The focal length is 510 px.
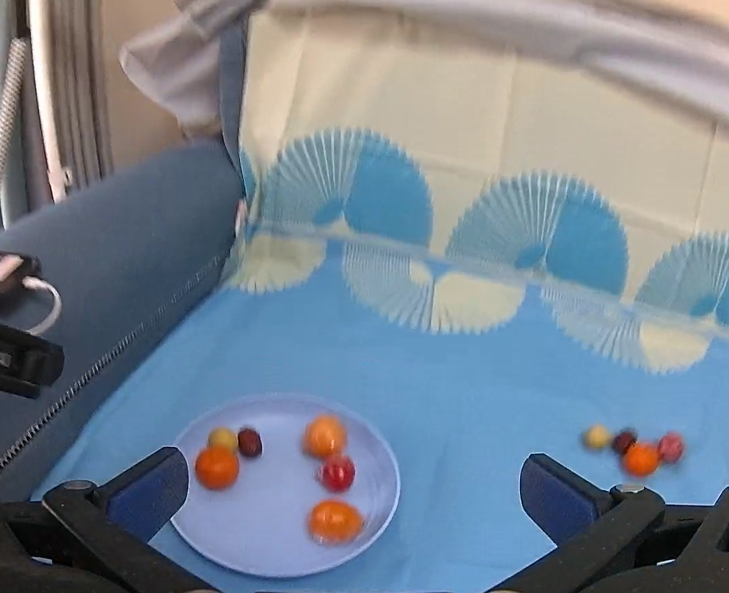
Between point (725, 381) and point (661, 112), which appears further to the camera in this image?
point (661, 112)

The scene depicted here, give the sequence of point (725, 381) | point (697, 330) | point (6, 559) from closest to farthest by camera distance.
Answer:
point (6, 559) < point (725, 381) < point (697, 330)

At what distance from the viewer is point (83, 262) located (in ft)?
1.552

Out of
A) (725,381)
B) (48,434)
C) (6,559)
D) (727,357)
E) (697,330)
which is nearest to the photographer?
(6,559)

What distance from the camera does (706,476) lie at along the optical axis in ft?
1.407

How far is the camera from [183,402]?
1.636 ft

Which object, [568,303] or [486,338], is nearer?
[486,338]

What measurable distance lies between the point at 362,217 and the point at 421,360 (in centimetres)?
26.4

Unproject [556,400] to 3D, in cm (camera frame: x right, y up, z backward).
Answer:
(21.8, -11.4, -54.4)

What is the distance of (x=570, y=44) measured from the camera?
2.006 feet

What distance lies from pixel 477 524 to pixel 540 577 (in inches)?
14.74

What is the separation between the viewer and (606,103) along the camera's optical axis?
64.1cm

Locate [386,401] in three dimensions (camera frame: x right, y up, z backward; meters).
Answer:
(0.024, -0.110, -0.535)

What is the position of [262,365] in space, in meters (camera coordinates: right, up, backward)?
(-0.115, -0.077, -0.570)

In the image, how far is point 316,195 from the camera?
2.509 ft

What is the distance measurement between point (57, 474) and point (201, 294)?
1.137ft

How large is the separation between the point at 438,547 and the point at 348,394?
0.678 ft

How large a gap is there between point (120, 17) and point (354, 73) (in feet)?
2.107

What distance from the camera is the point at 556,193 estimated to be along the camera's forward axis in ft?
2.288

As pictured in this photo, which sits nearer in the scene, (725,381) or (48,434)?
(48,434)

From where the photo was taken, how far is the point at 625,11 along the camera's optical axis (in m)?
0.634

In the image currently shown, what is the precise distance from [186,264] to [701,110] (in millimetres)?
760

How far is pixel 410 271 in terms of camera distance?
75.6cm
